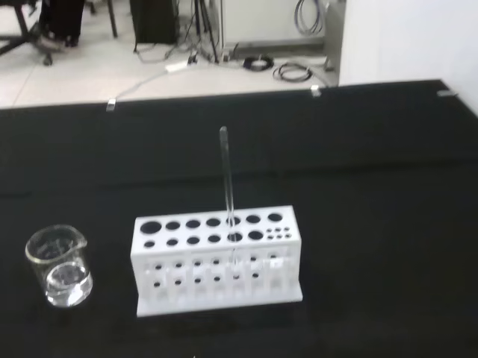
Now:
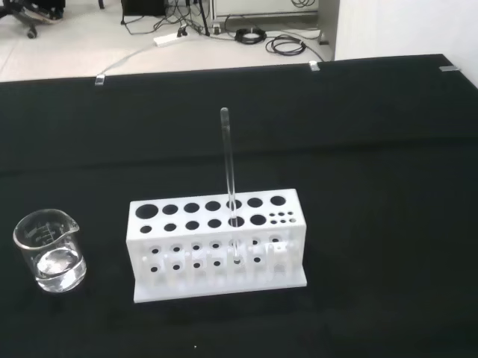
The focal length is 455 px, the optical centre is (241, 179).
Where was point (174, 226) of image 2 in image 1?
[176, 241]
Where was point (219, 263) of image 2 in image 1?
[218, 279]
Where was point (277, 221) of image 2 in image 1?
[273, 237]
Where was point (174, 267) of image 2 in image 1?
[176, 282]
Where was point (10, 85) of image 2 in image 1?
[25, 110]
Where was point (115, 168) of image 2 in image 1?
[122, 189]
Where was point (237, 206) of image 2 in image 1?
[236, 223]
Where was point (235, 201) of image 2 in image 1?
[234, 218]
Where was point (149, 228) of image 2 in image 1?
[153, 243]
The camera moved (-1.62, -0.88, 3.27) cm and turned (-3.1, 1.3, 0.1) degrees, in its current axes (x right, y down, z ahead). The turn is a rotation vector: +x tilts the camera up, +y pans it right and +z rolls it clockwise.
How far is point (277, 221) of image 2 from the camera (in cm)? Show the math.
In image 1: (273, 237)
Lens distortion: small
Without the rotation = (273, 237) rotated by (3.1, -1.3, -0.1) degrees = (263, 212)
Shift in x = 263 − 277 = -14 px
Pixels from centre = 263 − 241 = 22 px
Depth = (focal length × move right − pixels from centre × move ahead) / shift = (455 × (-1.62) − 22 × 3.27) / (-14) = (-737.1 − 71.94) / (-14) = -809.04 / (-14) = 57.8 cm
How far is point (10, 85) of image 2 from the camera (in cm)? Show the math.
In image 1: (25, 110)
Lens distortion: small
Without the rotation = (25, 110) rotated by (3.1, -1.3, -0.1) degrees = (10, 84)
Shift in y = 84 − 85 = -1 px, too small to triangulate
Estimated depth ≈ 103.9 cm
